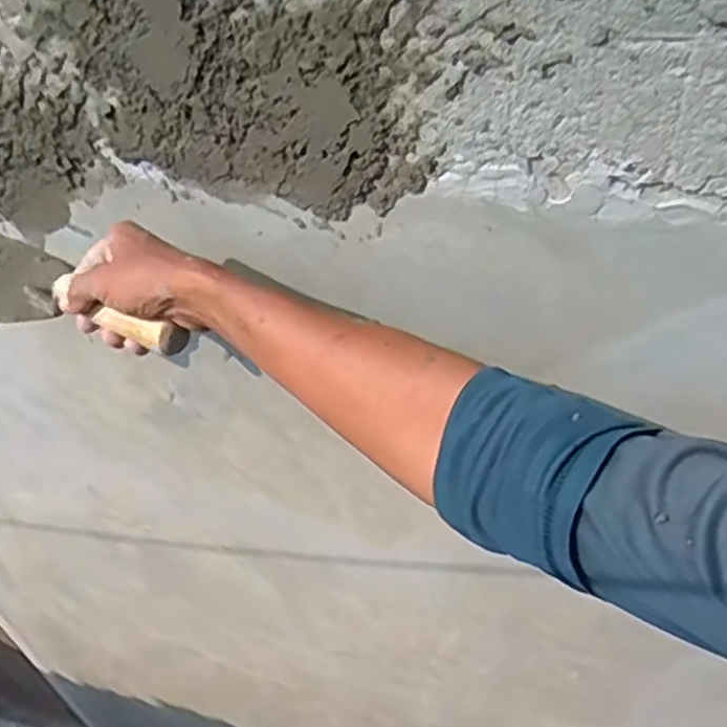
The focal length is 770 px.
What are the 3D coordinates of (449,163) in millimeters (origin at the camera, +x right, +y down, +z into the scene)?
(58, -134, 535)

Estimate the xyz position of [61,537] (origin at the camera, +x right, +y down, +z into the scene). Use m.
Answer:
(-0.462, 0.267, 1.147)

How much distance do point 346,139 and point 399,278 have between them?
0.385 feet

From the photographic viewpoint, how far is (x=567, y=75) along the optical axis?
469 mm

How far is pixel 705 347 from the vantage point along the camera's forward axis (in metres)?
0.563

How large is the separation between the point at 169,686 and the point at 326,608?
24.06 inches

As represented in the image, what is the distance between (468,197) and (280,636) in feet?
2.720

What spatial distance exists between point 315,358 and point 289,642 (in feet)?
2.639

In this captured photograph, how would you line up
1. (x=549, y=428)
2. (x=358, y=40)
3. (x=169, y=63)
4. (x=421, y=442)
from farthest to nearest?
1. (x=169, y=63)
2. (x=358, y=40)
3. (x=421, y=442)
4. (x=549, y=428)

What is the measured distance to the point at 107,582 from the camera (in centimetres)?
121.4

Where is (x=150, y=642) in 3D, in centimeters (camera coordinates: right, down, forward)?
(-38.3, 50.2, 133.8)

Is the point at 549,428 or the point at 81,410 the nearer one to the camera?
the point at 549,428

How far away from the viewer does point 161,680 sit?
1.449 meters

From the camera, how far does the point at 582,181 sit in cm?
51.3

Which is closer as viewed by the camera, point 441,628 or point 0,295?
point 0,295

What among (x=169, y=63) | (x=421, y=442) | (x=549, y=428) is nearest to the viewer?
(x=549, y=428)

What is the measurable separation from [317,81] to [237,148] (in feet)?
0.292

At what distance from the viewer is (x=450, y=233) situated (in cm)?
57.0

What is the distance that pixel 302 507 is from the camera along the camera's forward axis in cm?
87.8

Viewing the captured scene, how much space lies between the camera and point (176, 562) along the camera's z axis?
1.090 meters

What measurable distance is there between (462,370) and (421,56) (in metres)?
0.199

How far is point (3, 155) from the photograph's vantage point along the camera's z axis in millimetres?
653

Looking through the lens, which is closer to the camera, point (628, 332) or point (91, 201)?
point (628, 332)
